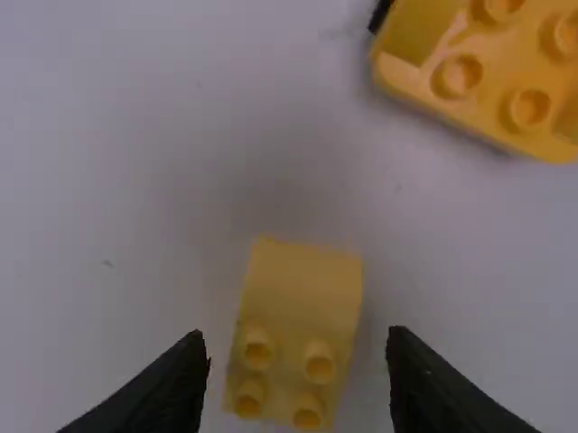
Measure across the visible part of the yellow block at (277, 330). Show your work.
True span ≈ 3.1 cm
Edges: (235, 322), (353, 346)
Apparent span = √((353 − 235)² + (346 − 322)²) = 120 px
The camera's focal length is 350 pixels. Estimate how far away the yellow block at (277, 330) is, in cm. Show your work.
Distance = focal length × true span ÷ apparent span = 350 × 3.1 ÷ 120 = 9.0 cm
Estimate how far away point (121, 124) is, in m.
0.101
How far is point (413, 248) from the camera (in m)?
0.105
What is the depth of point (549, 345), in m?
0.110
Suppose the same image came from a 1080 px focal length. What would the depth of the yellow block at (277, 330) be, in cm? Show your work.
Distance = focal length × true span ÷ apparent span = 1080 × 3.1 ÷ 120 = 27.9 cm
